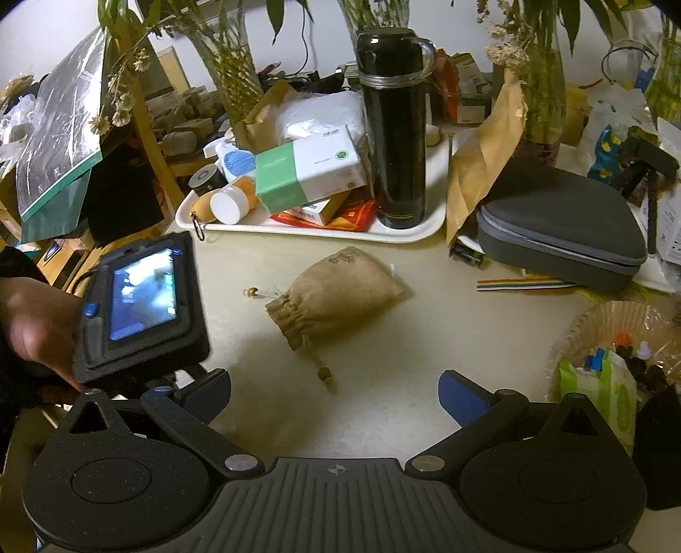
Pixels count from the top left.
So how far away from us is pixel (x=229, y=326) in this picture? Answer in a sentence. Pixel (x=229, y=326) sits 36.3 cm from the camera.
What depth would a depth sensor at the camera report for pixel (x=183, y=428)? Answer in a sentence. Measured from the camera, pixel (x=183, y=428) is 6.6 cm away.
Estimate, in the real 3D scene, the distance from pixel (x=173, y=151) to pixel (x=433, y=300). Answer in a sentence. A straight line from pixel (x=173, y=151) to pixel (x=433, y=300) would be 88.0 cm long.
Estimate the camera's range to pixel (x=523, y=388). Answer in a sentence. From where the picture was taken, pixel (x=523, y=388) is about 26.0 cm away.
Find the depth of pixel (x=173, y=151). Answer in a sentence. Looking through the camera, pixel (x=173, y=151) is about 80.5 cm away.
distance from camera to pixel (x=548, y=248)? Answer in a sentence. The range from the camera to pixel (x=548, y=248) is 25.8 cm.
